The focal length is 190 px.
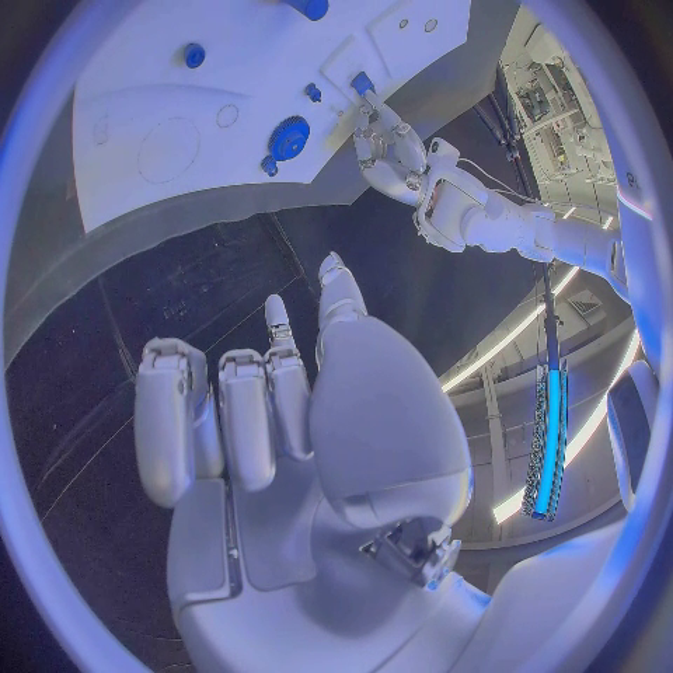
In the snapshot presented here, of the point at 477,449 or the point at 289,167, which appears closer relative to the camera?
the point at 289,167

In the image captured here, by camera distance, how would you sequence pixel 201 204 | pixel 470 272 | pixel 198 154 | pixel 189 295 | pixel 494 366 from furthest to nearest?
pixel 494 366
pixel 470 272
pixel 189 295
pixel 201 204
pixel 198 154

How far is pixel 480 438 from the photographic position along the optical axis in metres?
1.908

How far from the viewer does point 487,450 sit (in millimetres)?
1773

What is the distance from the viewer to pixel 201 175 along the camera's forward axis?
0.532 feet

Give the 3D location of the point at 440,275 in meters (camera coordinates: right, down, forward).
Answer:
(0.558, -0.243, 0.835)

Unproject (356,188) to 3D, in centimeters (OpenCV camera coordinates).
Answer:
(9.9, -43.4, 61.1)

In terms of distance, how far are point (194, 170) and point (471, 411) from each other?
3175 millimetres

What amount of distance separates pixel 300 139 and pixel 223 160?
0.104 m

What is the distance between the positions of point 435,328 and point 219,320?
1.064 meters

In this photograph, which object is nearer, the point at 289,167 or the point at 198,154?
the point at 198,154

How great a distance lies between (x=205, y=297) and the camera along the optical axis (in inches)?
25.02

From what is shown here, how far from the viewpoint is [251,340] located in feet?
2.432

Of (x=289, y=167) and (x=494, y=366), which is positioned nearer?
(x=289, y=167)

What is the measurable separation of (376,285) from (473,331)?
24.73 inches

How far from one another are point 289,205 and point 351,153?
0.174m

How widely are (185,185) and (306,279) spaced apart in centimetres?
86.7

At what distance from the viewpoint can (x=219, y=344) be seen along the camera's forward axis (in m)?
0.647

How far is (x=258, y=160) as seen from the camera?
0.690 feet

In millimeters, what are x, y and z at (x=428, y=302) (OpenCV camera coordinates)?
(518, -142, 909)

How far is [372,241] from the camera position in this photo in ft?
2.770

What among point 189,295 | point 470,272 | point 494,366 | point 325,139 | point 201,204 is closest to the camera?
point 201,204

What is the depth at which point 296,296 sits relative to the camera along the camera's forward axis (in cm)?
94.5
